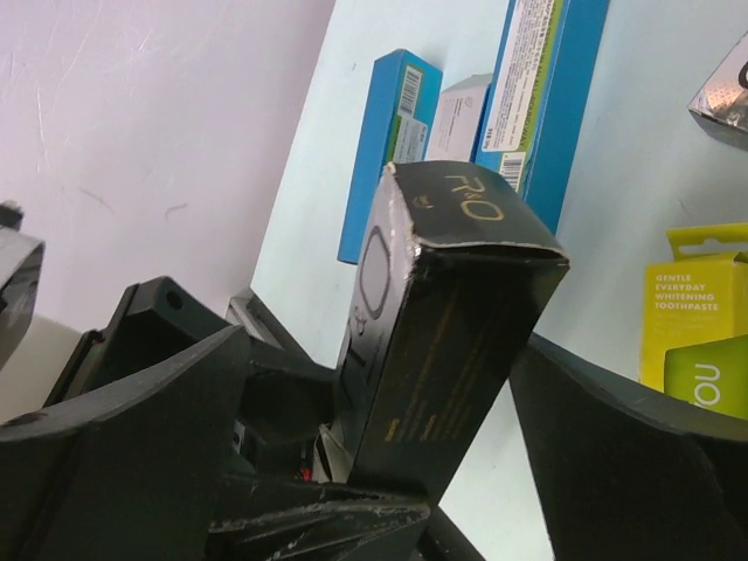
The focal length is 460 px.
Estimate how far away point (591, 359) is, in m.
0.27
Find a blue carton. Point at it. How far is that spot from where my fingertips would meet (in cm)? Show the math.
Where the fingertips would meet: at (375, 335), depth ≈ 14.9 cm
Blue carton: at (544, 69), depth ≈ 27.5 cm
Ahead = object depth - fingertip depth = 27.5 - 14.9 = 12.6 cm
Right of the fingertips ≈ 10.1 cm
Down from the fingertips ≈ -14.7 cm
Straight-line distance = sqrt(ahead^2 + right^2 + down^2) = sqrt(12.6^2 + 10.1^2 + (-14.7)^2) = 21.8 cm
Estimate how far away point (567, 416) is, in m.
0.10
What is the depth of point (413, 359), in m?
0.12
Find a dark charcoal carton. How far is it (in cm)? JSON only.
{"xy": [461, 268], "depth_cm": 10.2}
